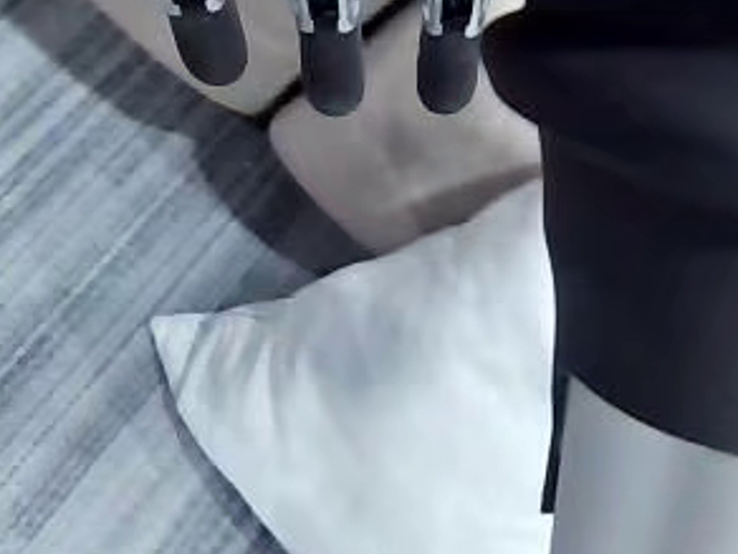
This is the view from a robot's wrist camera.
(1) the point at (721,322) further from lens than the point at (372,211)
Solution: no
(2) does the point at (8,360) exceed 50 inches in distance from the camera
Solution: no
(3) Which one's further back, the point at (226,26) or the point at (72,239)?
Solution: As for the point at (226,26) and the point at (72,239), the farther away is the point at (72,239).
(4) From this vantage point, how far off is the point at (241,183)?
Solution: From the lens, the point at (241,183) is about 24.1 inches away.
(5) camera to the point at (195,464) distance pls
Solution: Relative to the camera, the point at (195,464) sits at a depth of 23.3 inches.
